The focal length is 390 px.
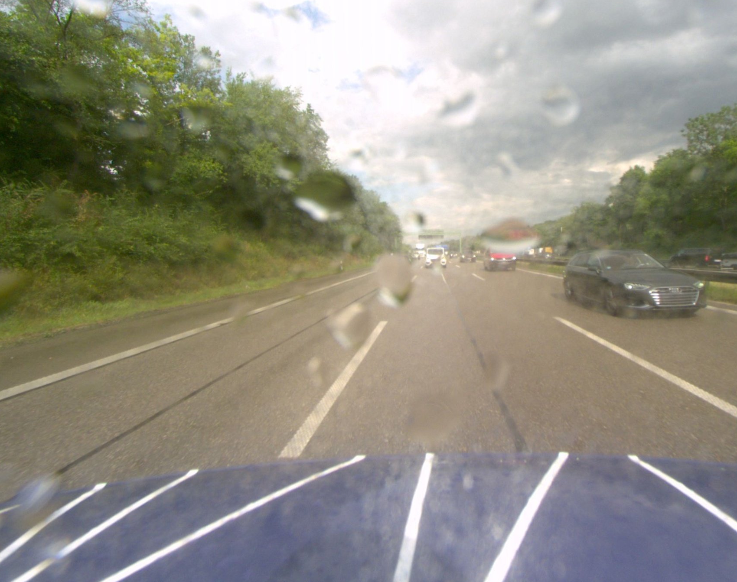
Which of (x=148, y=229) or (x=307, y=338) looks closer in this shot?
(x=307, y=338)

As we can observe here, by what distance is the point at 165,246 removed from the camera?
59.9ft

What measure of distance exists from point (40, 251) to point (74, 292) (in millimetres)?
1486

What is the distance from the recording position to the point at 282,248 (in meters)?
37.8

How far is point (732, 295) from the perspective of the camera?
895 cm

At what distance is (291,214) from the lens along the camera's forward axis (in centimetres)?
4419

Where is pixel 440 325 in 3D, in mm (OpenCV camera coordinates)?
(1671, 770, 8789)

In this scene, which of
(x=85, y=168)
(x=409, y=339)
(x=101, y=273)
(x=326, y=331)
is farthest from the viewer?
(x=85, y=168)

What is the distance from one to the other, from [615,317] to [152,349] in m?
9.68

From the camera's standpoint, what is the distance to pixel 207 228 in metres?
23.9

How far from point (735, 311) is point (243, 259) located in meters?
25.1

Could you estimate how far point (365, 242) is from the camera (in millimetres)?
69572

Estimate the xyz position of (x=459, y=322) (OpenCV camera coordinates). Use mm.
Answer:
(2175, 727, 9035)

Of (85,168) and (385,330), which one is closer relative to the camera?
(385,330)

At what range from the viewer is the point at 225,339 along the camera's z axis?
8836mm

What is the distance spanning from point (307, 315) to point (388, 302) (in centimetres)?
313

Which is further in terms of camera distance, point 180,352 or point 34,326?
point 34,326

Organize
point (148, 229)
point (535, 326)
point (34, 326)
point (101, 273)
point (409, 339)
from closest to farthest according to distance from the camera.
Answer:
point (409, 339) < point (535, 326) < point (34, 326) < point (101, 273) < point (148, 229)

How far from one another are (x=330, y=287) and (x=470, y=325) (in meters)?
12.7

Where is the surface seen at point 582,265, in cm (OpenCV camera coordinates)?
(596, -68, 1012)

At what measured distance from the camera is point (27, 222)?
14115 millimetres

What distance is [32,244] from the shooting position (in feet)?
46.9

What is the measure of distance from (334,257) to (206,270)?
27.9 metres
